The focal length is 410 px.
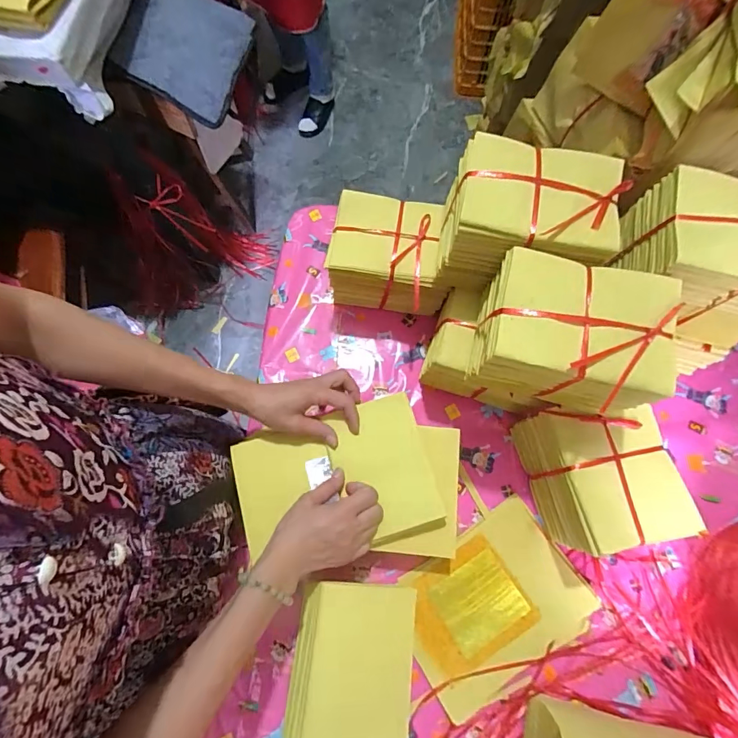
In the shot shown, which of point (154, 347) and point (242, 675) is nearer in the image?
point (154, 347)

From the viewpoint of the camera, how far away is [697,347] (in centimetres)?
50.6

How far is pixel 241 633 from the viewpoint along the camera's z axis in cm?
37.1

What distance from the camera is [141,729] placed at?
0.311m

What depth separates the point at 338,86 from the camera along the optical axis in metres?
1.687

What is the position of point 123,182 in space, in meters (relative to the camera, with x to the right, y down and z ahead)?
(-0.654, -0.497, 1.106)

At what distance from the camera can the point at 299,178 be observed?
5.138 ft

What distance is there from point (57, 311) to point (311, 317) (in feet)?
1.113

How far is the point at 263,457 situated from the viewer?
1.692 ft

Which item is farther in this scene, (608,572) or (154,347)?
(608,572)

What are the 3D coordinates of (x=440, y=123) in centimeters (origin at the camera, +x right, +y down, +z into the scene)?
(27.5, -93.8, 158.5)

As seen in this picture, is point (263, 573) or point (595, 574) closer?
point (263, 573)

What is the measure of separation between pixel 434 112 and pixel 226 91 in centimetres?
91.5

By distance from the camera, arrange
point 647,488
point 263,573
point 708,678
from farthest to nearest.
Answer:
point 708,678
point 647,488
point 263,573

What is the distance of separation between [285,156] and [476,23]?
80.4 centimetres

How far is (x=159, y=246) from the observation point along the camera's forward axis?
1.278 meters

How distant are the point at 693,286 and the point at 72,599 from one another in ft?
1.816

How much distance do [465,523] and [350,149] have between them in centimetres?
147.1

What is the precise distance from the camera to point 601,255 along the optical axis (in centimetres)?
41.2

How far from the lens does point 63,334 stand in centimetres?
37.4

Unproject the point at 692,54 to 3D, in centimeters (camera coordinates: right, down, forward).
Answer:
(33.9, -33.0, 43.5)

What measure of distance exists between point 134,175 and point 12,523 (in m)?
1.163

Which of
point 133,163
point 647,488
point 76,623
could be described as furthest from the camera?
point 133,163
